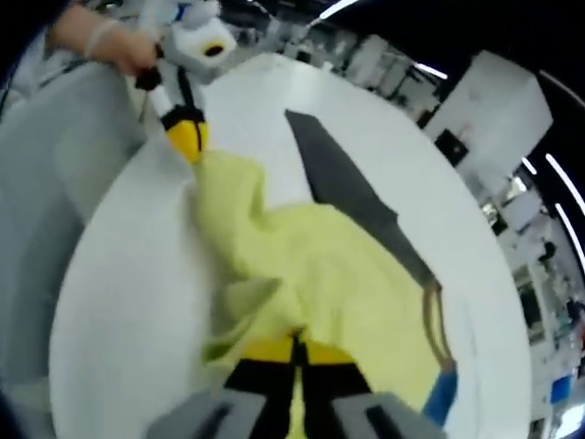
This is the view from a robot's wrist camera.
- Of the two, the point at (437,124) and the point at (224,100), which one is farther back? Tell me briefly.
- The point at (437,124) is further.
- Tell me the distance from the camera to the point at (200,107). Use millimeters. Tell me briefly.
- Roughly 217 millimetres from the viewpoint.
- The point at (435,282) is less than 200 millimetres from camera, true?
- nope
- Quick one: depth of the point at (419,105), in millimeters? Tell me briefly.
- The depth is 3828 millimetres.
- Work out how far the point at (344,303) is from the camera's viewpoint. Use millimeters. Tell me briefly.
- Looks like 189 millimetres.
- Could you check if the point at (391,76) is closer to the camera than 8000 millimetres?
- yep
